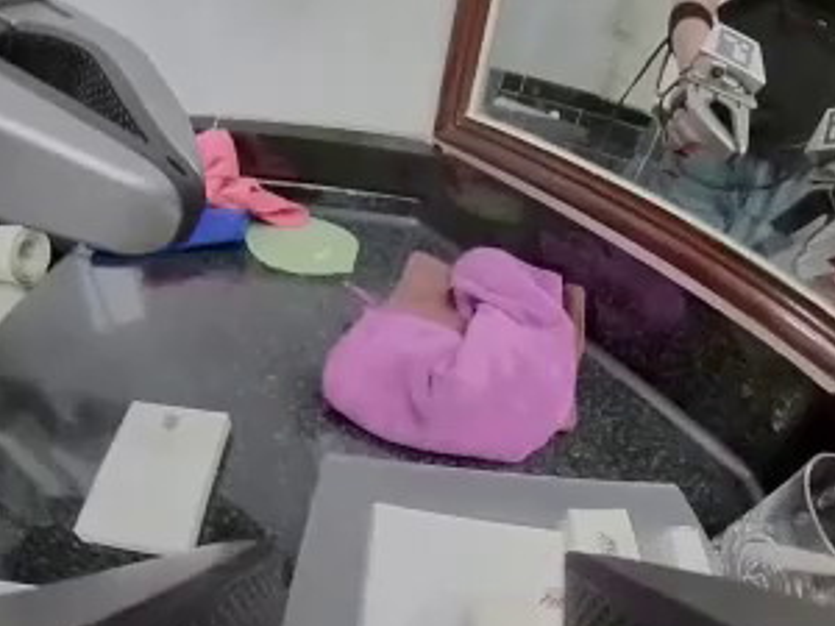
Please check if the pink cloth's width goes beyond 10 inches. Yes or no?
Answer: no
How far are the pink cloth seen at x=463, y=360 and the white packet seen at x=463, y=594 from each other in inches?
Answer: 5.3 inches
